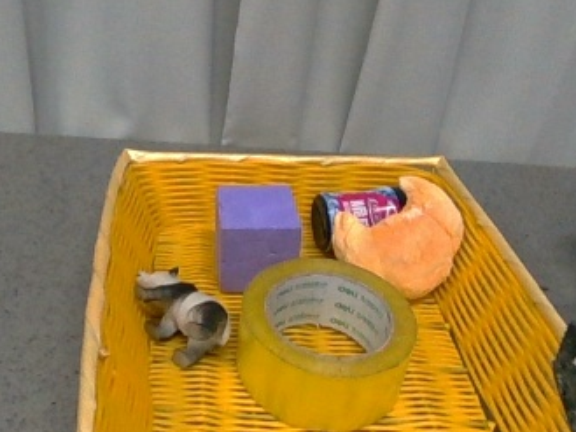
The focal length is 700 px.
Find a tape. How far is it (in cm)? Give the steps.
Position in the image: (337, 394)
Edges: (239, 331), (408, 357)
Apparent size = sqrt((408 - 239)**2 + (357 - 331)**2) = 171 px
Physical size ~ 10.2 cm
Depth = focal length * physical size / apparent size = 700 * 10.2 / 171 = 41.8 cm
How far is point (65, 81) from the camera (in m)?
0.72
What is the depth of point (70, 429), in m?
0.42
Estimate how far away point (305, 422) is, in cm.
42.2
